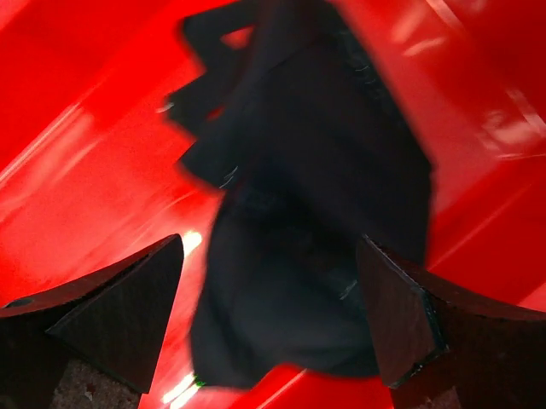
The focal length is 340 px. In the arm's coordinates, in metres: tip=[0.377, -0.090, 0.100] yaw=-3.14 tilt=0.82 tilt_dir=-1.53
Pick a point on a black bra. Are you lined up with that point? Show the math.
Black bra: at (316, 213)
Going straight down, the gripper lands at: (278, 222)
Gap right in the image ≈ 0.027 m
Gap up in the image ≈ 0.006 m
Image right, in the arm's axes = (cos(yaw), sin(yaw)) = (cos(-3.14), sin(-3.14)) = (-1.000, -0.002)
Image up, in the arm's axes = (-sin(yaw), cos(yaw)) = (0.002, -1.000)
Move = gap right · image right + gap up · image up = 0.027 · (-1.000, -0.002) + 0.006 · (0.002, -1.000) = (-0.027, -0.006) m
Goal = tip + move = (0.377, -0.090) + (-0.027, -0.006) = (0.350, -0.096) m
Distance to move = √((-0.027)² + (-0.006)²) = 0.028 m
Lined up (within 0.02 m)? 0.028 ≥ 0.02, so no
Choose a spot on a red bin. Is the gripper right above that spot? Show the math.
Red bin: at (85, 102)
Going straight down, the gripper lands at: (278, 222)
Gap right in the image ≈ -0.133 m
Gap up in the image ≈ 0.082 m
Image right, in the arm's axes = (cos(yaw), sin(yaw)) = (cos(-3.14), sin(-3.14)) = (-1.000, -0.002)
Image up, in the arm's axes = (-sin(yaw), cos(yaw)) = (0.002, -1.000)
Move = gap right · image right + gap up · image up = -0.133 · (-1.000, -0.002) + 0.082 · (0.002, -1.000) = (0.133, -0.082) m
Goal = tip + move = (0.377, -0.090) + (0.133, -0.082) = (0.510, -0.172) m
Distance to move = √(0.133² + (-0.082)²) = 0.156 m
Lined up (within 0.02 m)? 0.156 ≥ 0.02, so no
